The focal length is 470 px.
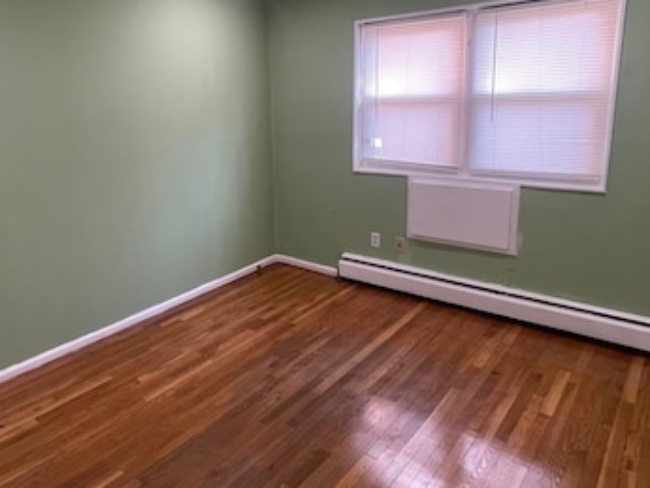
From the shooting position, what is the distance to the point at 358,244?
13.0 ft

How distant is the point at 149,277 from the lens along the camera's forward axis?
129 inches

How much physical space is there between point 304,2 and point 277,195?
1.64m

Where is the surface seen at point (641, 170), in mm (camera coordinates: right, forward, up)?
(1686, 2902, 434)

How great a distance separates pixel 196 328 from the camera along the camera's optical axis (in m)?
3.20

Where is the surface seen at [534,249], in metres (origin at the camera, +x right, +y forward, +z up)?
(1.28, 3.31, 0.00)

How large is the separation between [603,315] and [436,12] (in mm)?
2140

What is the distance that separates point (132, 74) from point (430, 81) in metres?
2.06

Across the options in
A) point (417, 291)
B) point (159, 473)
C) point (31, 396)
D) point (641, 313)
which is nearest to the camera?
point (159, 473)

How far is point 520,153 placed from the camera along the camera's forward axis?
321cm

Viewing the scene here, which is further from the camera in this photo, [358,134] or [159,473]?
[358,134]

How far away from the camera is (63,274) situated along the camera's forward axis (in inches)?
107

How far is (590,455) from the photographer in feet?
7.56

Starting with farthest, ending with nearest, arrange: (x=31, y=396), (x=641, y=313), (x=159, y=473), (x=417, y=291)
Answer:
(x=417, y=291)
(x=641, y=313)
(x=31, y=396)
(x=159, y=473)

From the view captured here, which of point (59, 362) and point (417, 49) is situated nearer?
point (59, 362)

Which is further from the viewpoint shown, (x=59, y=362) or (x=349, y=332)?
(x=349, y=332)

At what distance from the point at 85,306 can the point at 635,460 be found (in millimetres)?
2880

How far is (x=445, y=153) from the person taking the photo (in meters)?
3.47

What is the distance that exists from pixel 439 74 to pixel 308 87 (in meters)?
1.05

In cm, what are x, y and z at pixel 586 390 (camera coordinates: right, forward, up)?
(127, 274, -71)

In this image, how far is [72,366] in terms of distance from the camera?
2702 mm

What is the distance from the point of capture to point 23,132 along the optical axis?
2.36m

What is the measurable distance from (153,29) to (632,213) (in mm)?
3110
